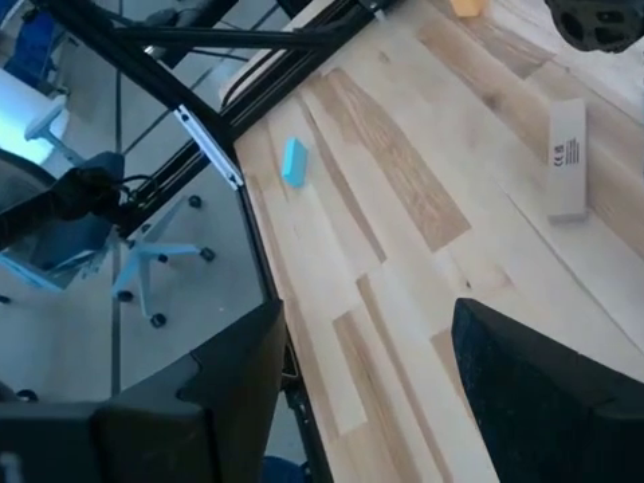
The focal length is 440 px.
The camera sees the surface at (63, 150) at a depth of 205.7 cm.
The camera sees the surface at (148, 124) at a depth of 330.9 cm.
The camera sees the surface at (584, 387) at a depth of 6.1 cm.
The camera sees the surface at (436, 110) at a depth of 51.5 cm.
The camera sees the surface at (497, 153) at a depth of 44.2 cm.
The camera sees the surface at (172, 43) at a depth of 61.3 cm.
